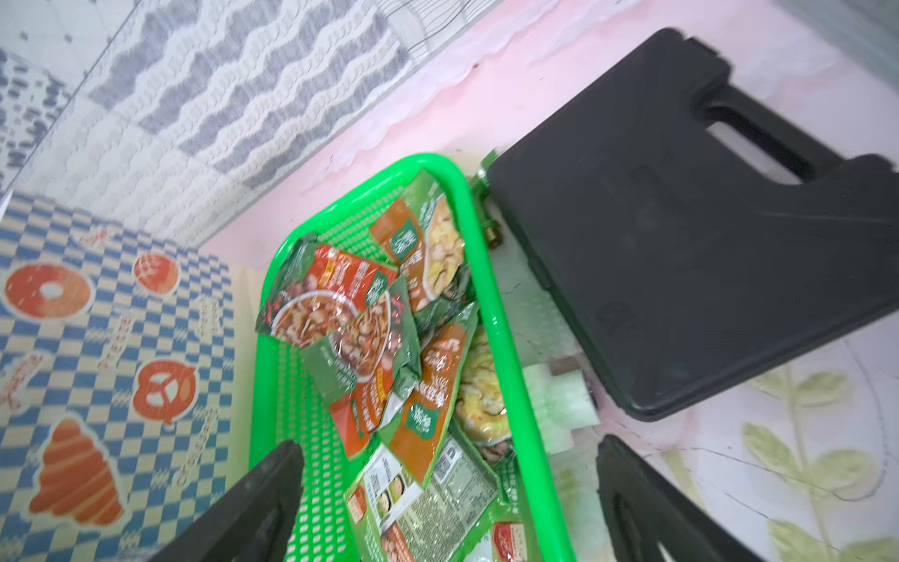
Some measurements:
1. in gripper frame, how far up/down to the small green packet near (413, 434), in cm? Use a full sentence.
The up/down move of the end effector in its own frame that lines it up with the small green packet near (413, 434) is 16.0 centimeters down.
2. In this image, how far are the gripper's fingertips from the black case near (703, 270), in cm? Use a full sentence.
The distance from the fingertips to the black case near (703, 270) is 19.6 centimeters.
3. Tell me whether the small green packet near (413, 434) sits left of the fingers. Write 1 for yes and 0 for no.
1
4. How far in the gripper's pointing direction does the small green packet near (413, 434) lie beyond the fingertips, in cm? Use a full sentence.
The along-axis distance from the fingertips to the small green packet near (413, 434) works out to 13.2 centimeters.
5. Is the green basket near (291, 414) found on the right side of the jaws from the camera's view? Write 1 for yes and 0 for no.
0
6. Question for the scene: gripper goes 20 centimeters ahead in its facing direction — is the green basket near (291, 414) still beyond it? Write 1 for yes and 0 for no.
0
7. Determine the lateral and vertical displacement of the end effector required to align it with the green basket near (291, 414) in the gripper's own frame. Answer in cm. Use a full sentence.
To line the gripper up with the green basket near (291, 414) in its own frame, it should move 15.8 centimeters left and 17.4 centimeters down.
